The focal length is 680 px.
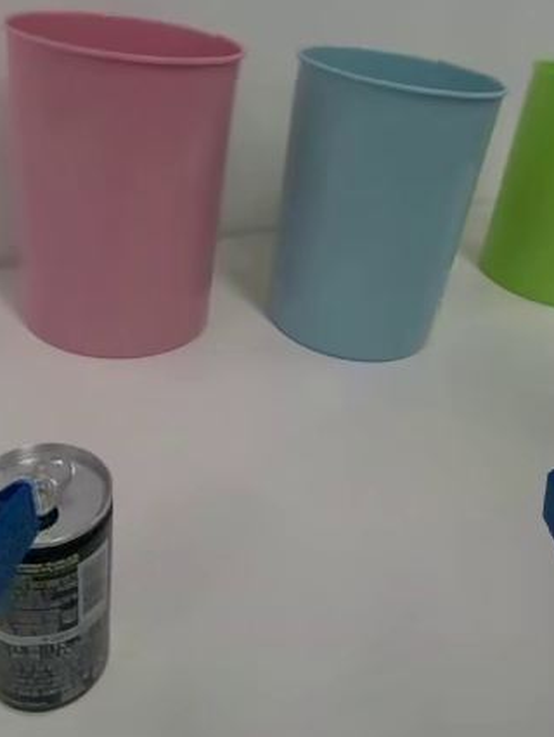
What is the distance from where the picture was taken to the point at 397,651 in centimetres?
34.2

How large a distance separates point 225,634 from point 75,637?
0.08 m

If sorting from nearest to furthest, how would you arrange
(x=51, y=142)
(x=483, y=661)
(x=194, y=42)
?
(x=483, y=661) < (x=51, y=142) < (x=194, y=42)

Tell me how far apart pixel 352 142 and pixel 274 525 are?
26.4 centimetres

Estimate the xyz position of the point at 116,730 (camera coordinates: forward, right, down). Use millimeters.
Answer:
(296, -66, 149)

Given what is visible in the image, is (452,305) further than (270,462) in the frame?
Yes

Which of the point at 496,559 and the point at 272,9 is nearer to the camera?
the point at 496,559

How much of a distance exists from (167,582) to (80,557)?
0.11m

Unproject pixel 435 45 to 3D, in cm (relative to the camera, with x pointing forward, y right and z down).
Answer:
(71.0, 17.4, -35.4)

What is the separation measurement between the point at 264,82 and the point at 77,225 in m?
0.28

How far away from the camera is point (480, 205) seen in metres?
0.91

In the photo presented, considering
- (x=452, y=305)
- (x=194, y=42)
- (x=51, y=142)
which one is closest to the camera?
(x=51, y=142)

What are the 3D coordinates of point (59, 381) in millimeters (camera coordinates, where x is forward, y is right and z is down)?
(489, -154, 8)

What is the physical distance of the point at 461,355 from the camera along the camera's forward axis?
59.1cm

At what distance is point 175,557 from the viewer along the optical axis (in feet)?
1.22

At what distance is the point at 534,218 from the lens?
0.67 metres

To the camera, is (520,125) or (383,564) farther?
(520,125)

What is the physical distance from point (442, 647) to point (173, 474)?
0.18m

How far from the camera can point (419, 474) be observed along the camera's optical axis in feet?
1.48

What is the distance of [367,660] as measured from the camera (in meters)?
0.34

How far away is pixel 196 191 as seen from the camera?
47.3 cm

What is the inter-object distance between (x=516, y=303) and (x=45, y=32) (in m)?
0.51

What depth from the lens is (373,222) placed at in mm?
495
